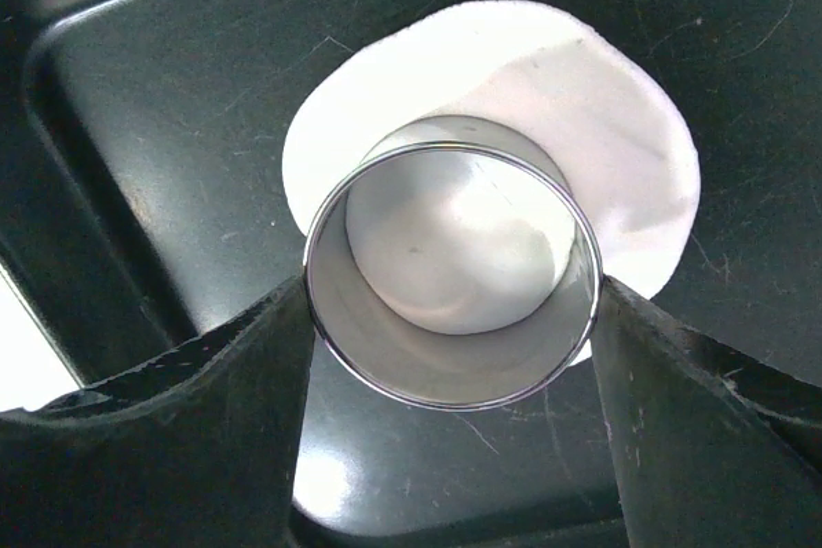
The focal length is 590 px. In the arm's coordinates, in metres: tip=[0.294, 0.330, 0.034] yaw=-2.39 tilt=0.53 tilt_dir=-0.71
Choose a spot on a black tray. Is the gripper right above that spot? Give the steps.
Black tray: at (121, 44)
Where the gripper would land: (457, 270)
Offset right in the image: about -0.090 m
Offset up in the image: about 0.057 m
Image right, in the arm's axes = (cos(yaw), sin(yaw)) = (cos(-2.39), sin(-2.39)) = (-0.731, -0.683)
Image up, in the arm's axes = (-sin(yaw), cos(yaw)) = (0.683, -0.731)
Move = offset right * image right + offset up * image up = -0.090 * (-0.731, -0.683) + 0.057 * (0.683, -0.731) = (0.105, 0.020) m
New position = tip + move = (0.294, 0.330) + (0.105, 0.020) = (0.399, 0.350) m
Length of the move = sqrt(0.105^2 + 0.020^2) = 0.107 m
Lined up (within 0.02 m)? 0.107 >= 0.02, so no
